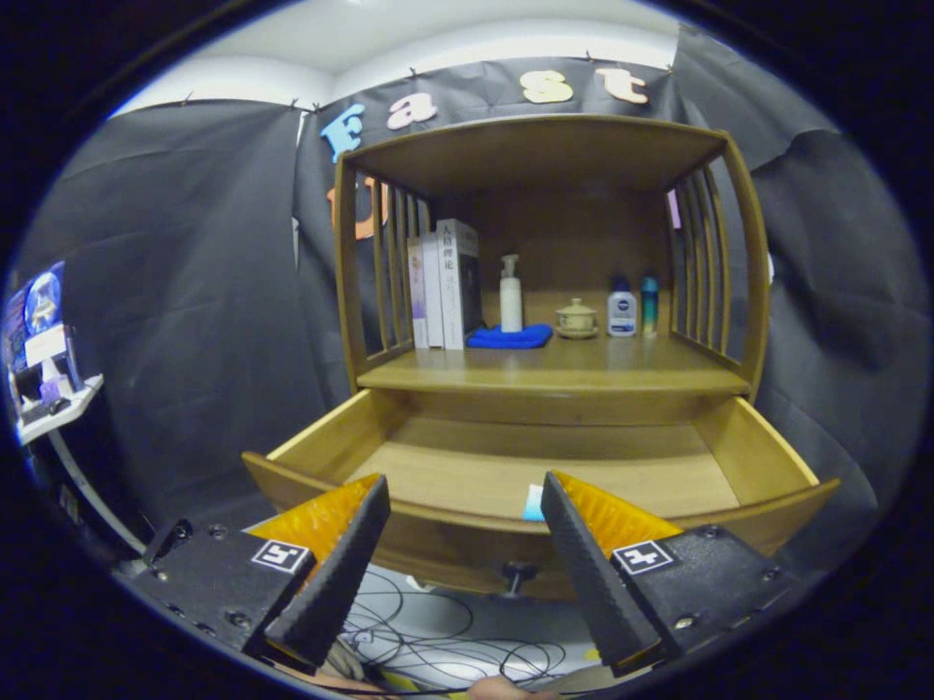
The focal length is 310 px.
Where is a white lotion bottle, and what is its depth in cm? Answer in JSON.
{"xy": [509, 285], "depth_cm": 62.4}
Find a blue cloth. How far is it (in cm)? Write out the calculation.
Pixel: (487, 336)
Opposite edges: (467, 341), (551, 335)
Span in the image = sqrt((551 - 467)**2 + (341 - 335)**2) = 84 px
Real span ~ 15.9 cm
Distance = focal length * real span / span in the image = 310 * 15.9 / 84 = 58.7 cm
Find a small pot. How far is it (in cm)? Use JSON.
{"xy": [578, 319], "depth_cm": 57.6}
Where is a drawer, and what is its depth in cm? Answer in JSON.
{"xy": [700, 463], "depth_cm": 30.5}
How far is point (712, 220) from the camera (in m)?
0.329
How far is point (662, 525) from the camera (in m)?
0.082
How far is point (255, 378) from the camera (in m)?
0.890
